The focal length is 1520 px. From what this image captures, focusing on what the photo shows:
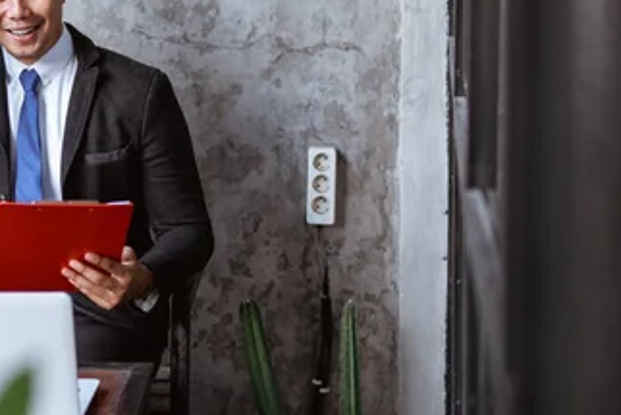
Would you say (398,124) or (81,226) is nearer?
(81,226)

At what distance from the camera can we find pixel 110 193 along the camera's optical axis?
3191 mm

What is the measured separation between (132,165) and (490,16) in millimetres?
1926

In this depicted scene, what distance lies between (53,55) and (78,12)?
378mm

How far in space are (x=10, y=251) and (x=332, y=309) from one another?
51.4 inches

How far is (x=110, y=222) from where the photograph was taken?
254 cm

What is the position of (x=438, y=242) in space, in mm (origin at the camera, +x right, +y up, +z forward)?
(305, -82, 3641)

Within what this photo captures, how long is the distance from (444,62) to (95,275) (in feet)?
3.84

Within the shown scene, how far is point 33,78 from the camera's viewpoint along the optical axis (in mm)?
3161

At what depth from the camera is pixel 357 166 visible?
12.0 ft

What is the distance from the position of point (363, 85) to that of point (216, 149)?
384 millimetres

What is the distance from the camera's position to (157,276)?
3.05 metres

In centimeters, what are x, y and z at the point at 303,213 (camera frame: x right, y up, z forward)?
(-2, -1, 369)

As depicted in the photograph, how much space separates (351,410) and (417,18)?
36.3 inches

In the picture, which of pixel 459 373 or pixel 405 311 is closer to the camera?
pixel 459 373

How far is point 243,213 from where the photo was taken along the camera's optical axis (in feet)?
12.1

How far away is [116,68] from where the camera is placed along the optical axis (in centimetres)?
322

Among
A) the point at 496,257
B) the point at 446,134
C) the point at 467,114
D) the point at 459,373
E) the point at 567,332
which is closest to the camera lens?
the point at 567,332

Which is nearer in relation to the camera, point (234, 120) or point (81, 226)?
point (81, 226)

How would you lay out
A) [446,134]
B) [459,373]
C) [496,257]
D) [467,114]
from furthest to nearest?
[446,134] > [459,373] > [467,114] > [496,257]

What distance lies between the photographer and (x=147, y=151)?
10.5ft

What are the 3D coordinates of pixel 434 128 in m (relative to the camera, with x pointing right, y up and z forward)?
(0.29, 0.19, 3.59)

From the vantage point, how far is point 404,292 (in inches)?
146
